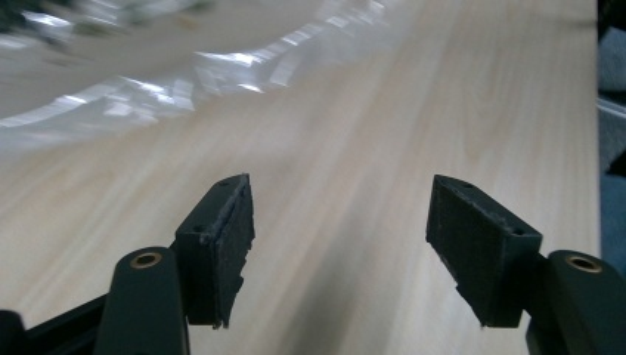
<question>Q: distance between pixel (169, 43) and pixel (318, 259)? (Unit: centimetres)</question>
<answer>17.5</answer>
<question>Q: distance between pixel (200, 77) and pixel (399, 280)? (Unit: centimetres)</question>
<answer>16.5</answer>
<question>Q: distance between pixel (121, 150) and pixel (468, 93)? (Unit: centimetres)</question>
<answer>21.3</answer>
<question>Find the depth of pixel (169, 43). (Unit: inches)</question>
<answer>8.4</answer>
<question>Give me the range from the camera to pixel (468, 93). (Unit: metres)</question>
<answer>0.211</answer>
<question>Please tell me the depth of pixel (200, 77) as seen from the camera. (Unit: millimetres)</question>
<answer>200</answer>
